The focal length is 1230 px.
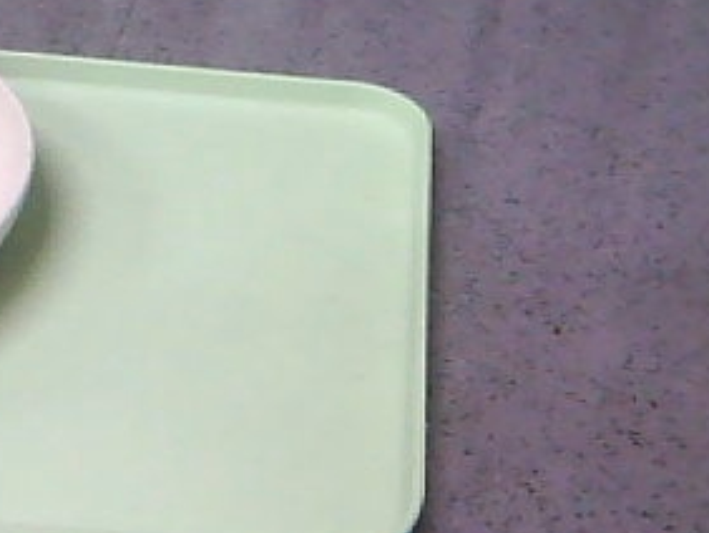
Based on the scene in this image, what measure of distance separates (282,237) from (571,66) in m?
0.194

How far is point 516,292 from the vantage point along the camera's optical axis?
0.435m

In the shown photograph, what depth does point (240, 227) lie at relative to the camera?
454 millimetres

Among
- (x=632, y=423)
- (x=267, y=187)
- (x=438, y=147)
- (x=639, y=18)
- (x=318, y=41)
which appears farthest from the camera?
(x=639, y=18)

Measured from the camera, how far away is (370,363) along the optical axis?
39.8cm

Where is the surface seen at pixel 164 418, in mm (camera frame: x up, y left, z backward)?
(-46, 58, -373)

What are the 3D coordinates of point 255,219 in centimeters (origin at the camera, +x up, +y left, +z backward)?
(1.7, 3.7, -45.7)

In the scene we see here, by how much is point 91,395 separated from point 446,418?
110 millimetres

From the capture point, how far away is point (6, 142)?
0.462m

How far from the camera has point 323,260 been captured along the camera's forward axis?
17.33 inches

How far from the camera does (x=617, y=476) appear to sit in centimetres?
36.8

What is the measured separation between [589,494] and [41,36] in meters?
0.344

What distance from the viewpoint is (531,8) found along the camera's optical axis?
2.034ft

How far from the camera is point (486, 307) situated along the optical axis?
428mm

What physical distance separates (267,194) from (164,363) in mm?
102

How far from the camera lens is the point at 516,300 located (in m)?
0.432

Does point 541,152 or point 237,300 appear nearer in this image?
point 237,300

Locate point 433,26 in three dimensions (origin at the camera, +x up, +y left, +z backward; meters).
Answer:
(0.115, -0.038, -0.599)

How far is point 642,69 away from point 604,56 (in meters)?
0.019

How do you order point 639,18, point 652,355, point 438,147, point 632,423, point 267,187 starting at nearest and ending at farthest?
point 632,423 → point 652,355 → point 267,187 → point 438,147 → point 639,18

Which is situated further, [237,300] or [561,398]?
[237,300]

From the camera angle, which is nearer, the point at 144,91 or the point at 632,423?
the point at 632,423

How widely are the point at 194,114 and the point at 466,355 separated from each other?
176mm
